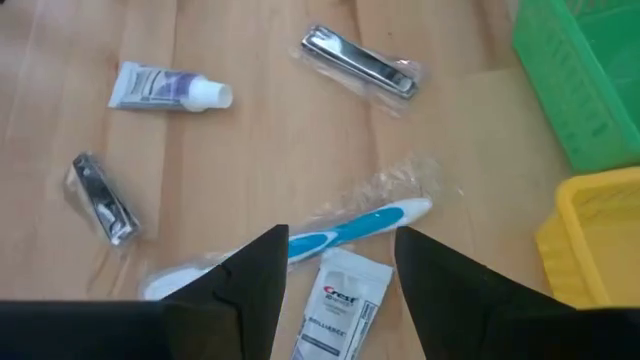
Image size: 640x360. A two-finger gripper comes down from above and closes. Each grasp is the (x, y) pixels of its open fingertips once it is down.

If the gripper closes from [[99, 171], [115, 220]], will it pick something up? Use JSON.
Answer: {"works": false, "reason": "too_narrow"}

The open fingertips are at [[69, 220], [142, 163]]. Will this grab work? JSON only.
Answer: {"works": true}

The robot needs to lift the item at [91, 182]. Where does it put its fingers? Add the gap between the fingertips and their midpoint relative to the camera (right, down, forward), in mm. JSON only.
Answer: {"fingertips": [[84, 216], [130, 173]], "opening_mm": 40, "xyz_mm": [-137, 9, 209]}

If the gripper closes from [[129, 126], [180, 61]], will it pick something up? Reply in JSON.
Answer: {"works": false, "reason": "slips"}

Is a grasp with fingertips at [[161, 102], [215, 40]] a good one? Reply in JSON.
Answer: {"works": false, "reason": "finger_hits_object"}

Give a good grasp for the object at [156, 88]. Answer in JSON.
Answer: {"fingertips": [[156, 125], [183, 60]]}

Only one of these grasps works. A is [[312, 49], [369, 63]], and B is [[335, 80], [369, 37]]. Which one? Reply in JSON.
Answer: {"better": "B", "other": "too_narrow"}

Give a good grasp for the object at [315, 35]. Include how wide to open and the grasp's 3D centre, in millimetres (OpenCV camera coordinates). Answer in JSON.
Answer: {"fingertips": [[330, 90], [366, 31]], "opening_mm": 48, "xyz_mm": [20, -77, 205]}

